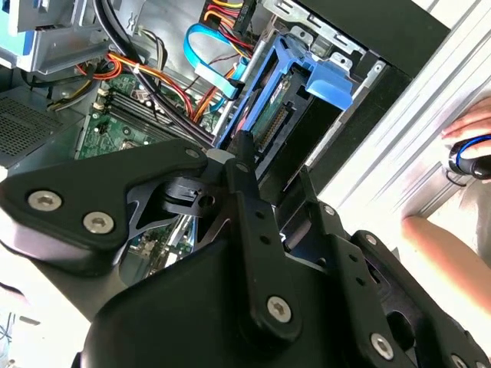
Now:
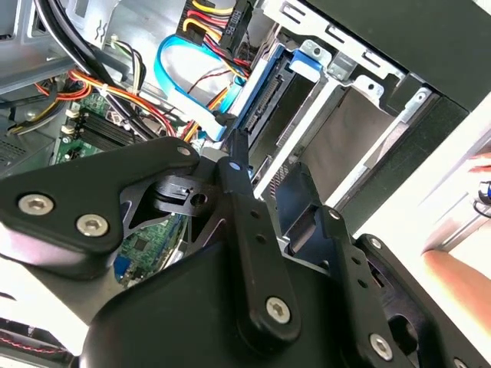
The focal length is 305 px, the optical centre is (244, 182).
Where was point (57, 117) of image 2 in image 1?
[88, 96]
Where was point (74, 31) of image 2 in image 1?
[117, 20]
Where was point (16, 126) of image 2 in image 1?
[54, 104]
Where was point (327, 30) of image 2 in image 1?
[309, 18]
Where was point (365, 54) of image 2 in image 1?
[336, 36]
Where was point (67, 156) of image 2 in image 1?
[96, 129]
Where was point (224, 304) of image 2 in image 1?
on the gripper
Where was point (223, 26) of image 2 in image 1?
[236, 16]
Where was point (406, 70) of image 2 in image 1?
[366, 48]
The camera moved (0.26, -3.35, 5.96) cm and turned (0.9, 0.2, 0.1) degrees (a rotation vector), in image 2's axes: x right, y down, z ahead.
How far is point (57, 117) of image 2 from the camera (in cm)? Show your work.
In image 1: (88, 96)
Lens distortion: small
With the camera's turn undone = (88, 96) rotated by (-0.9, -0.2, -0.1) degrees = (87, 101)
Disparity in x = 87 - 57 = 30 px
Pixels from centre = 87 - 244 = -157 px
Depth = (focal length * move right - pixels from centre * move ahead) / disparity = (305 * 0.26 - (-157) * 5.96) / 30 = (79.3 - (-935.72)) / 30 = 1015.02 / 30 = 33.8 cm
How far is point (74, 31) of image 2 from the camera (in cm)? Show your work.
In image 1: (117, 20)
Lens distortion: small
With the camera's turn undone = (117, 20) rotated by (-0.9, -0.2, -0.1) degrees = (117, 26)
Disparity in x = 117 - 74 = 43 px
Pixels from centre = 117 - 244 = -127 px
Depth = (focal length * move right - pixels from centre * move ahead) / disparity = (305 * 0.26 - (-127) * 5.96) / 43 = (79.3 - (-756.92)) / 43 = 836.22 / 43 = 19.4 cm
